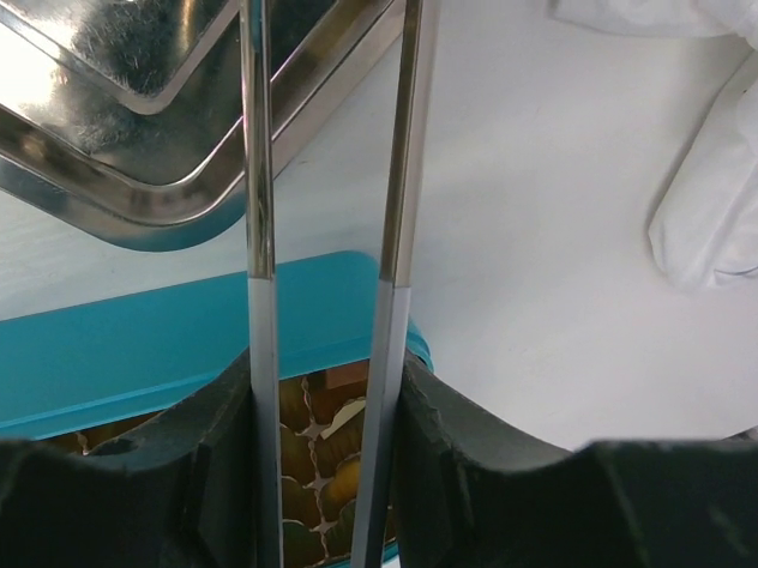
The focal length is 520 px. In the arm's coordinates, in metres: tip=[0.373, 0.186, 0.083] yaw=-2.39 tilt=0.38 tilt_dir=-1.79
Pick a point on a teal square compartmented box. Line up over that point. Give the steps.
Teal square compartmented box: at (49, 374)
Where the gripper would land: (269, 221)
Offset right in the image ≈ -0.086 m
Offset up in the image ≈ -0.026 m
Image right, in the arm's axes = (cos(yaw), sin(yaw)) = (cos(-2.39), sin(-2.39)) = (-0.731, -0.683)
Image up, in the arm's axes = (-sin(yaw), cos(yaw)) = (0.683, -0.731)
Move = offset right × image right + offset up × image up = -0.086 × (-0.731, -0.683) + (-0.026) × (0.683, -0.731) = (0.045, 0.078) m
Goal = tip + move = (0.373, 0.186) + (0.045, 0.078) = (0.418, 0.264) m
Length of the move = √(0.045² + 0.078²) = 0.090 m
Lined up before the move (within 0.02 m)? 0.090 ≥ 0.02, so no
